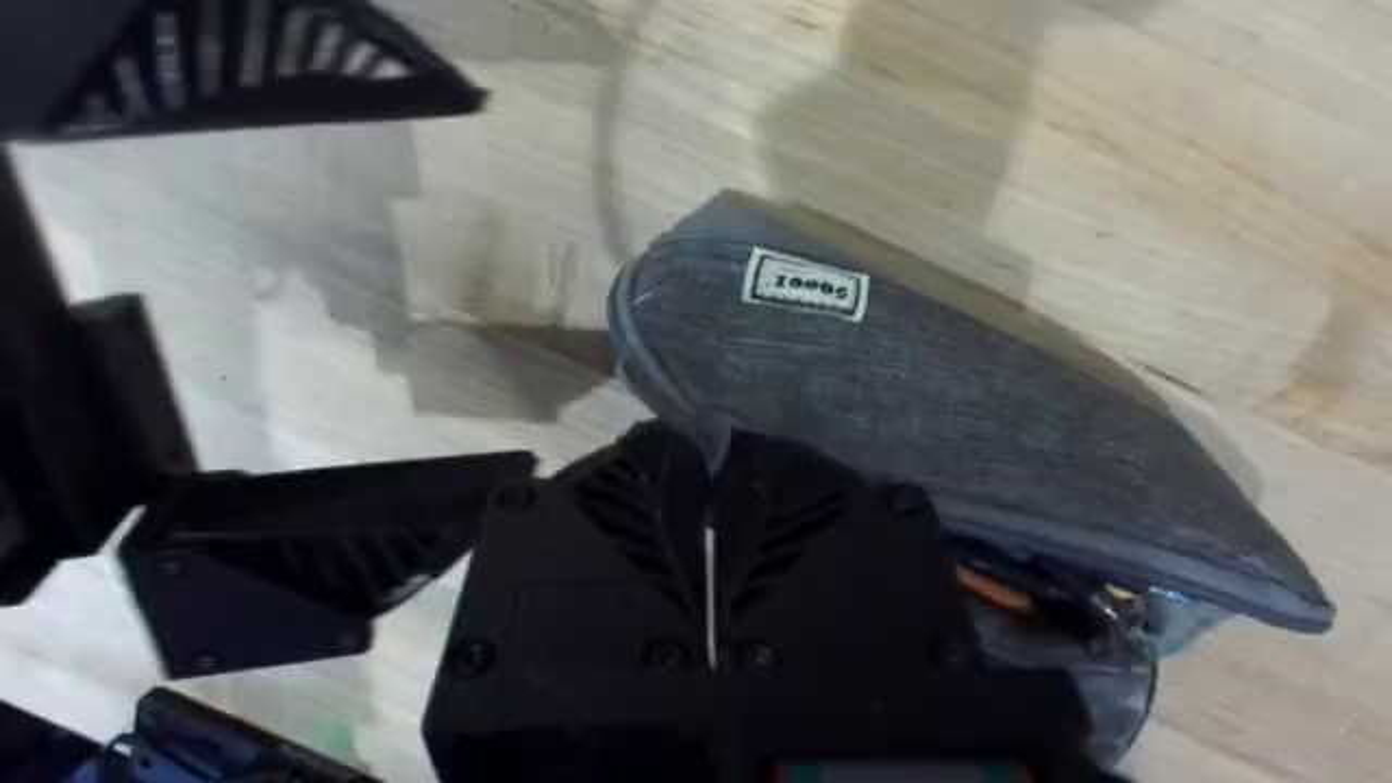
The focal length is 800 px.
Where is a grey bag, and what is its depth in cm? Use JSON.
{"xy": [779, 346], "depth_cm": 23.0}
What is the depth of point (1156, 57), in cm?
24.0
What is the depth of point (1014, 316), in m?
0.278
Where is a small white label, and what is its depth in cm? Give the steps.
Location: (790, 281)
Edge pixels: (748, 274), (865, 294)
Size in the image = √((865 - 748)² + (294 - 274)²) = 119 px
True size ≈ 3.6 cm
Distance = focal length × true size / size in the image = 800 × 3.6 / 119 = 24.2 cm
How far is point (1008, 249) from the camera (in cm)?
26.9
